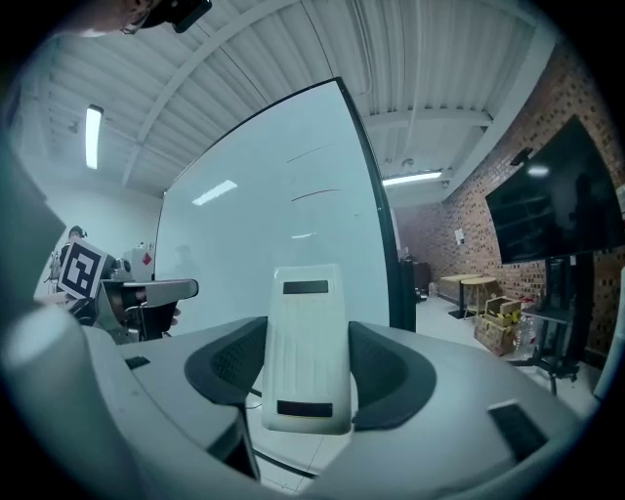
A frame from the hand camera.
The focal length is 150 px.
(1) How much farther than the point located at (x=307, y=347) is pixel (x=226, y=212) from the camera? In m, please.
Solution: 0.288 m
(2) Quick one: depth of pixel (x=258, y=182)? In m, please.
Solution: 0.331 m
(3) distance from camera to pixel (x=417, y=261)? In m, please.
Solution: 3.179 m
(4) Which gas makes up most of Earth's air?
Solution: Nitrogen makes up most of Earth's air.
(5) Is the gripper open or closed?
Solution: The gripper looks closed around a pale object with two dark strips.
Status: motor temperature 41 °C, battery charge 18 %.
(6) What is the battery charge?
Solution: The battery charge is 18 %.
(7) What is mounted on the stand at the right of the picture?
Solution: It is a large dark flat screen.
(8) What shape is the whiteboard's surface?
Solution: It is roughly rectangular, though the lens distorts it.
